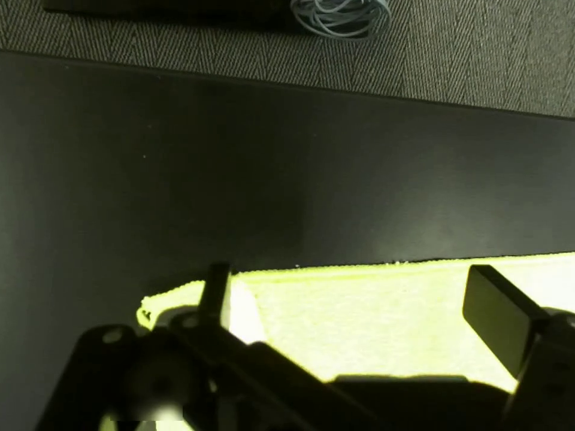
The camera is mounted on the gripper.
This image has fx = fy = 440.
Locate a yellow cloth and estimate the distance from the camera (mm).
[360, 319], 229 millimeters

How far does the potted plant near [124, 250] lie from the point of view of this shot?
not in the image

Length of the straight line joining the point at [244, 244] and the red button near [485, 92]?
not visible

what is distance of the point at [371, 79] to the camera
978 millimeters

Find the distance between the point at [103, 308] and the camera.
203 millimeters

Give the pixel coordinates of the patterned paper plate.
no patterned paper plate visible

